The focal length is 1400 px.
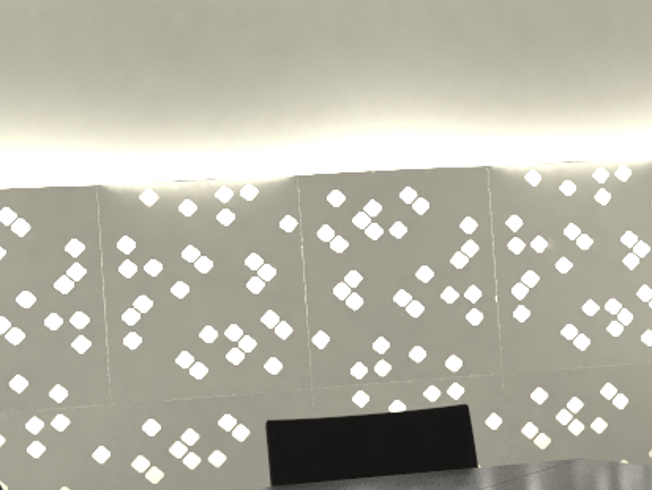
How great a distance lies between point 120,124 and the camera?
4.41 metres

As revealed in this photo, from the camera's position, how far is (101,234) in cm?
424

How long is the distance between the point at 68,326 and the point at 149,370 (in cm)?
27

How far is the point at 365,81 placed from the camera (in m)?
4.50

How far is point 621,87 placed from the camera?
4580 mm

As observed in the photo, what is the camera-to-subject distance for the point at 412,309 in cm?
446

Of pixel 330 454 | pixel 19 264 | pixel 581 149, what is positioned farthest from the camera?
pixel 581 149

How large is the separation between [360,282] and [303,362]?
0.99 feet

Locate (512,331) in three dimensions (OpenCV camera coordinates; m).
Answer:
(0.58, 0.27, 4.34)

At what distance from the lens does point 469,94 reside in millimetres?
4528

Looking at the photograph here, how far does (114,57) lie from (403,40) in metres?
0.91

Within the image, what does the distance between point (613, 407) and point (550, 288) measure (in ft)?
1.39

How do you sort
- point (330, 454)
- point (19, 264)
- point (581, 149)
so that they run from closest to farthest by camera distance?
1. point (330, 454)
2. point (19, 264)
3. point (581, 149)

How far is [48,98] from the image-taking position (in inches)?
173

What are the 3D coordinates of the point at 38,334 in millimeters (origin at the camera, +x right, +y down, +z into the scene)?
(-841, 264, 4210)

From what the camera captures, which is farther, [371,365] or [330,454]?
[371,365]

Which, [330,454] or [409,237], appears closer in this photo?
[330,454]

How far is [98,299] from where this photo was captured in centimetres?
423

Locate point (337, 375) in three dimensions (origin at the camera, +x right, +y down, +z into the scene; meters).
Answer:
(0.03, 0.40, 4.29)

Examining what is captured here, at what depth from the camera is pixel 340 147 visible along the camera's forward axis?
14.7 feet

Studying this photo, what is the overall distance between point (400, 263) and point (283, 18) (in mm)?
866

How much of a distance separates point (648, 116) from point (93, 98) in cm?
178

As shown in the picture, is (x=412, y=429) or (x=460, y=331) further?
(x=460, y=331)
